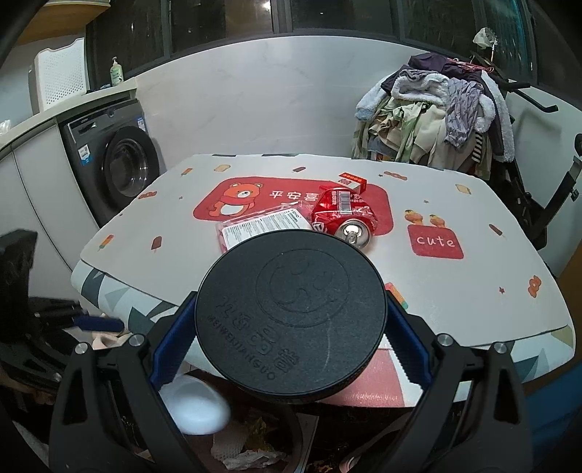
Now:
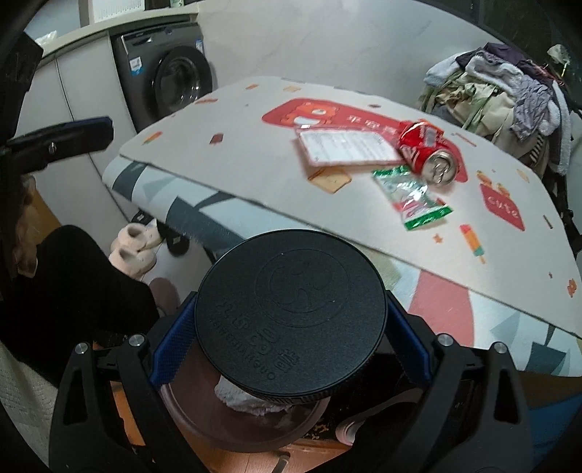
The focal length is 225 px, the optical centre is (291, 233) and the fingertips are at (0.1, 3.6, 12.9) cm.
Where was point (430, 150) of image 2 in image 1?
[338, 222]
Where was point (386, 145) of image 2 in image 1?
[301, 222]
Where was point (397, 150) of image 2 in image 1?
[311, 226]
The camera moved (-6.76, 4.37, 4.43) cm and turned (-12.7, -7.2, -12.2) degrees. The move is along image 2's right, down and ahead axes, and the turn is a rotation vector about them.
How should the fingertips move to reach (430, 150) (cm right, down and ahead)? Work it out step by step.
In image 1: (338, 222)
Lens distortion: too large to triangulate
Depth by eye ≈ 22.0 cm
Right of the camera ≈ 16.8 cm
Down from the camera ≈ -10.0 cm
From the fingertips = (right, down, depth) - fingertips = (16.8, -10.0, 22.0) - (0.1, 3.6, 12.9) = (16.7, -13.6, 9.1) cm
Between the fingers? no
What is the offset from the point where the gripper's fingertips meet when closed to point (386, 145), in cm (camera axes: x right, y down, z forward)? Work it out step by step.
In image 1: (301, 222)
Lens distortion: too large to triangulate
Depth by eye ≈ 28.7 cm
Right of the camera ≈ 13.7 cm
Down from the camera ≈ -12.7 cm
From the fingertips = (right, down, depth) - fingertips = (13.7, -12.7, 28.7) - (0.1, 3.6, 12.9) = (13.6, -16.3, 15.8) cm
Between the fingers? no
